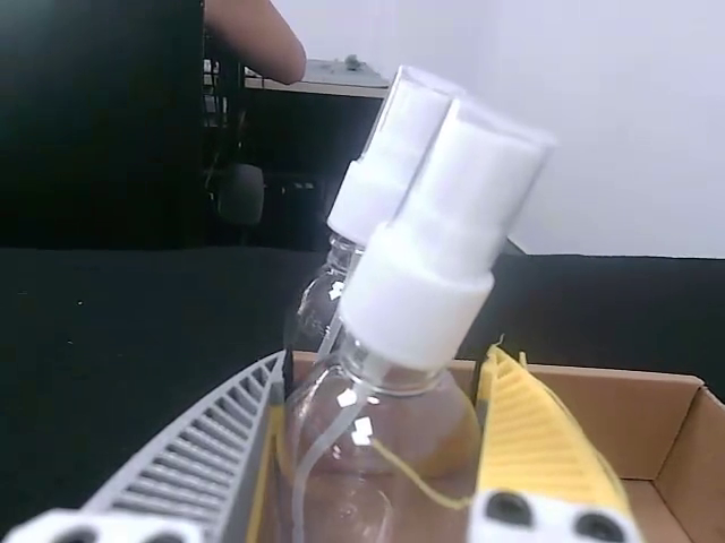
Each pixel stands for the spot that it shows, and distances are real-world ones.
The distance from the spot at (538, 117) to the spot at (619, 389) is 1.190 m.
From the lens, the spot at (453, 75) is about 1.585 m away.
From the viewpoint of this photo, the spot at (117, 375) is 0.253 m away.
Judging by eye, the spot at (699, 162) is 0.816 m from the camera.
